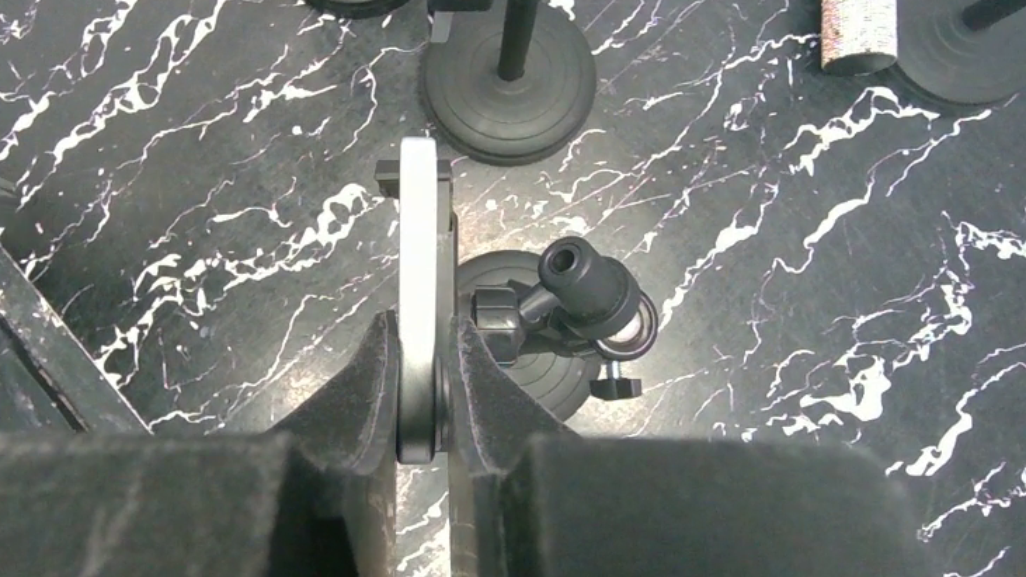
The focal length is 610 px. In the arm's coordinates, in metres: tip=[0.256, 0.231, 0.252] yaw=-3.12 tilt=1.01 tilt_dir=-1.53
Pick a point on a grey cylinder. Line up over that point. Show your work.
Grey cylinder: at (869, 42)
Going straight down, the gripper lands at: (441, 337)
Error right in the picture ≈ 0.259 m
Error up in the picture ≈ 0.177 m
Picture right, in the arm's axes = (cos(yaw), sin(yaw)) = (cos(-3.12), sin(-3.12)) = (-1.000, -0.022)
Picture up, in the arm's axes = (-sin(yaw), cos(yaw)) = (0.022, -1.000)
Move = error right * picture right + error up * picture up = 0.259 * (-1.000, -0.022) + 0.177 * (0.022, -1.000) = (-0.255, -0.183) m
Target = tip + move = (0.256, 0.231) + (-0.255, -0.183) = (0.001, 0.048) m
Distance to move = sqrt((-0.255)^2 + (-0.183)^2) = 0.314 m
Lined up already (within 0.02 m)? 0.314 >= 0.02, so no
